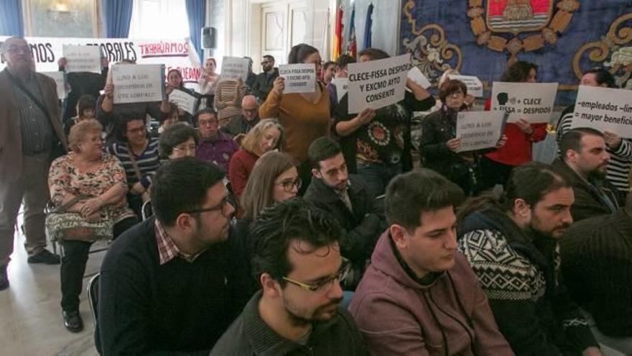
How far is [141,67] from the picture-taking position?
12.9 feet

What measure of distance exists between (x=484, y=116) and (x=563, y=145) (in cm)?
73

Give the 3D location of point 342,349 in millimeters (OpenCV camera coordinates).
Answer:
(70, 442, 1317)

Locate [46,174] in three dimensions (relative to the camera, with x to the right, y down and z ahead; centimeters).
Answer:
(-208, -3, 393)

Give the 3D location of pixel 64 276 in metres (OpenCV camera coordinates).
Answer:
(-1.47, 0.58, 2.98)

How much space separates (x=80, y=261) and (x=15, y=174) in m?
1.09

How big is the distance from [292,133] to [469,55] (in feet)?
10.1

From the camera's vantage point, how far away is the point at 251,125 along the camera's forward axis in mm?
4680

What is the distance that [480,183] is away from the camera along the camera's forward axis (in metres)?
3.90

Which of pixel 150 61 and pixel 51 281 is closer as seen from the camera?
pixel 51 281

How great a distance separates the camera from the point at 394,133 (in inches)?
141

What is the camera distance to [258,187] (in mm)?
2408

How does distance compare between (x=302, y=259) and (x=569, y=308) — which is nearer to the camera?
(x=302, y=259)

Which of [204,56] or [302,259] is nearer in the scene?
[302,259]

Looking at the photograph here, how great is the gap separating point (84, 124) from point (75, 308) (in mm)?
1107

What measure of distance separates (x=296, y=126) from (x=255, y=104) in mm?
1161

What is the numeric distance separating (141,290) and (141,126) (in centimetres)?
224

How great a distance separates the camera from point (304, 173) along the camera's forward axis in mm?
3568

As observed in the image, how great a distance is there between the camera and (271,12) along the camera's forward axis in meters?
10.6

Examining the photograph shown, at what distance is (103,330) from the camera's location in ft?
5.00

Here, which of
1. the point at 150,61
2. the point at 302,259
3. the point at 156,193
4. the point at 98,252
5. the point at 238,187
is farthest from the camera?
the point at 150,61

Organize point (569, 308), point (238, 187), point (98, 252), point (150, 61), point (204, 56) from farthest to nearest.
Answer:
point (204, 56), point (150, 61), point (98, 252), point (238, 187), point (569, 308)

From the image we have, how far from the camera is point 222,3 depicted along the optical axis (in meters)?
11.4
